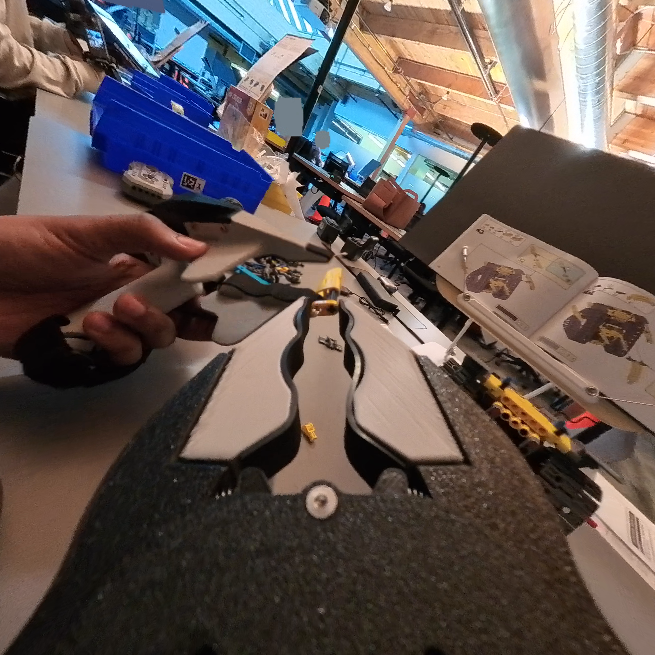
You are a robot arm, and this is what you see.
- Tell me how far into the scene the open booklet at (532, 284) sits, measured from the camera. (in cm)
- approx. 40.2 cm
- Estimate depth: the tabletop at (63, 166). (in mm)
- approx. 391 mm
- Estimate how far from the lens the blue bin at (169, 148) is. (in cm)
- approx. 46.7 cm
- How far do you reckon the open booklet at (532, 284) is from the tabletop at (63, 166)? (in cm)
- approx. 69.4 cm
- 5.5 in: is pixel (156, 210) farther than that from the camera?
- yes
